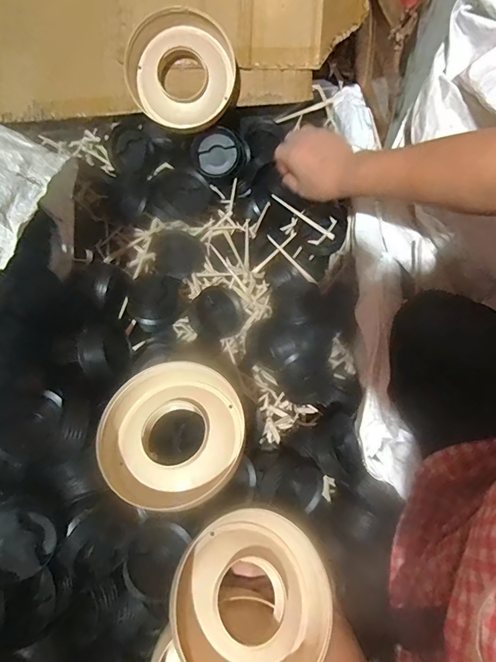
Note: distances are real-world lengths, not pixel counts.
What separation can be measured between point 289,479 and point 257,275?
290 mm

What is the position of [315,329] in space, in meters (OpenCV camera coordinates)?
(0.090, -0.002, 0.540)

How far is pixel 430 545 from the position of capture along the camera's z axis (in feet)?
1.420

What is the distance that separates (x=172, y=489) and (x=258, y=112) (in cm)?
57.8

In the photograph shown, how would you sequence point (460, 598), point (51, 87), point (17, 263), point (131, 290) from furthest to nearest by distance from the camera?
point (51, 87) → point (131, 290) → point (17, 263) → point (460, 598)

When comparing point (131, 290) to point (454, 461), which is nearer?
point (454, 461)

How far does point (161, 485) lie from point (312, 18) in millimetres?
672

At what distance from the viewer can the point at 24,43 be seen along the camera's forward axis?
60.8 cm

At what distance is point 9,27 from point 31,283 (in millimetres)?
424

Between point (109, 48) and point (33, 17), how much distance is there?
0.385 ft

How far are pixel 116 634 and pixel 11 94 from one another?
0.748 m

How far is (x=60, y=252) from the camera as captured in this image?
0.522m

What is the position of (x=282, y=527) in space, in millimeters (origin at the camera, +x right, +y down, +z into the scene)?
(39, 223, 456)

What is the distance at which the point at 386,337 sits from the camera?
489 millimetres

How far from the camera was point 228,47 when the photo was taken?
1.934ft

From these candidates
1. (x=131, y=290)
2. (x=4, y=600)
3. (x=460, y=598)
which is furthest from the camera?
(x=131, y=290)

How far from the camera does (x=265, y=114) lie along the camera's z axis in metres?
0.658

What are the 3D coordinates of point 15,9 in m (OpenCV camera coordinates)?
(-0.346, -0.478, 0.598)

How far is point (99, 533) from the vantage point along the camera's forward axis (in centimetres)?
43.2

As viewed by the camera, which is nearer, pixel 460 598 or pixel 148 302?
pixel 460 598

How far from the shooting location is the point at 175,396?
0.478 metres

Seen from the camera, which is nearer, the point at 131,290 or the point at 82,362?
the point at 82,362

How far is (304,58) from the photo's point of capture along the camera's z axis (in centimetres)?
60.8
